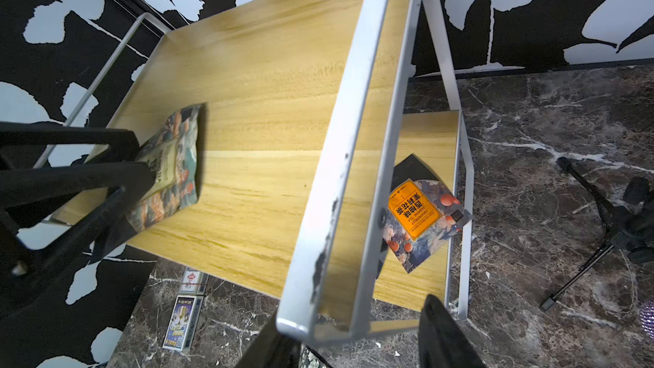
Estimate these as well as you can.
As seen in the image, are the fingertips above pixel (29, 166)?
no
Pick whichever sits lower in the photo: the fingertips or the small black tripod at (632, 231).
the fingertips
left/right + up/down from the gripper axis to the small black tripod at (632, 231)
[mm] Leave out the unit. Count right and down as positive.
(269, 85)
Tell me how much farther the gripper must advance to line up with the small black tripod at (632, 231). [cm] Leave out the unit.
13.5
